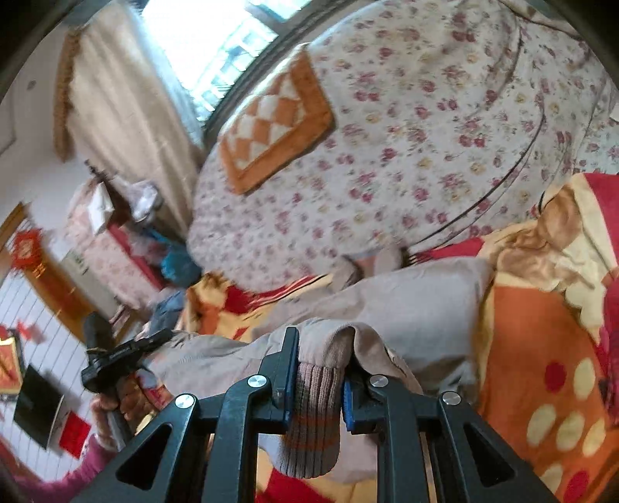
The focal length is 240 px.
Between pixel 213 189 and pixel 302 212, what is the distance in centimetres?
39.3

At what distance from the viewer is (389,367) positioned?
0.307 ft

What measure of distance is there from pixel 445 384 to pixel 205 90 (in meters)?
1.557

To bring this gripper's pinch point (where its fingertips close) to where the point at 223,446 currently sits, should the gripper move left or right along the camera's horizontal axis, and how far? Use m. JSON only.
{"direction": "left", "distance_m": 0.024}

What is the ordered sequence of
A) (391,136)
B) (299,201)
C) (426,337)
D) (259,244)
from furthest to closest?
(259,244) → (299,201) → (391,136) → (426,337)

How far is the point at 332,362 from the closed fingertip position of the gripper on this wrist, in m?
0.039

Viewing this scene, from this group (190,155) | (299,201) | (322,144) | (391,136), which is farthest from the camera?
(190,155)

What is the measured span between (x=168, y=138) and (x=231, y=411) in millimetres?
1123

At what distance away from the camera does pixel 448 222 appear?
36.7cm

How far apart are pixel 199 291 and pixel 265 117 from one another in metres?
0.648

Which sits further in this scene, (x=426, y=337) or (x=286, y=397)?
(x=426, y=337)

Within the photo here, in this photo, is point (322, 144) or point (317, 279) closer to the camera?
point (322, 144)

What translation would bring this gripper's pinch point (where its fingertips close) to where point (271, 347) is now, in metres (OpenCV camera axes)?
(-0.029, 0.015, 0.030)

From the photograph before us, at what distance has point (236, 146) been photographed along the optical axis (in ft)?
1.990

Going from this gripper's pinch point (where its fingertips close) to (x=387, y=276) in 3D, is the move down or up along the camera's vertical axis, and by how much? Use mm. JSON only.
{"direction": "up", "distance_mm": 33}

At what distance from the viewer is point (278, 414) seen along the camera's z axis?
0.069 metres

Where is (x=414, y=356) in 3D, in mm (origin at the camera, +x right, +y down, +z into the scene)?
(110, 88, 227)

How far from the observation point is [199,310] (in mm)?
790

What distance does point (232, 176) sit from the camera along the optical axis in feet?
2.190

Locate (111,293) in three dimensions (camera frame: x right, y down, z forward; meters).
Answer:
(-1.611, 0.153, 1.424)

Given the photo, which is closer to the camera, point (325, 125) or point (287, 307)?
point (325, 125)

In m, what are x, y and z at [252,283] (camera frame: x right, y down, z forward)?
(-0.202, 0.031, 0.803)

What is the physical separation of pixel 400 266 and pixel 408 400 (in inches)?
14.29

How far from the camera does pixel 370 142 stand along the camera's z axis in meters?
0.426

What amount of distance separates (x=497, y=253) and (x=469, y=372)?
0.219 m

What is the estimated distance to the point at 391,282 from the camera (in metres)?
0.342

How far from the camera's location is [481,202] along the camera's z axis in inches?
12.67
